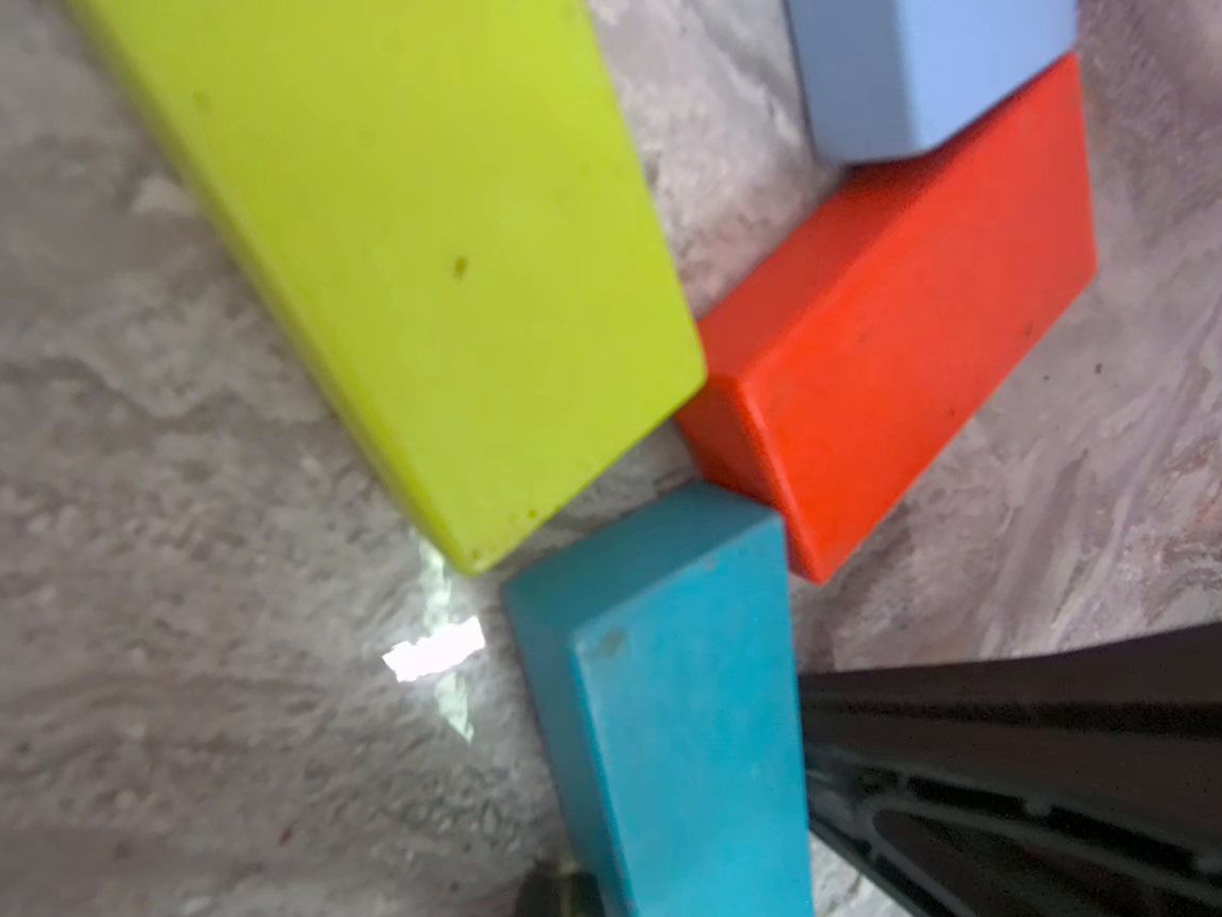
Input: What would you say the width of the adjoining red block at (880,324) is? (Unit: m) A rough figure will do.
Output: approx. 0.03m
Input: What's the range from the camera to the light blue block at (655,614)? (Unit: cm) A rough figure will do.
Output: approx. 7cm
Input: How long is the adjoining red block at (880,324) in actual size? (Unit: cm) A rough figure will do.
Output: approx. 6cm
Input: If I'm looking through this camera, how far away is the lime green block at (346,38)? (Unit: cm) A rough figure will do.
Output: approx. 5cm
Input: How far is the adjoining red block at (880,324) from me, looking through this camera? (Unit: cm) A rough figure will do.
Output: approx. 8cm
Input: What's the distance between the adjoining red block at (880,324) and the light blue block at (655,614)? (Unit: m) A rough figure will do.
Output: approx. 0.04m
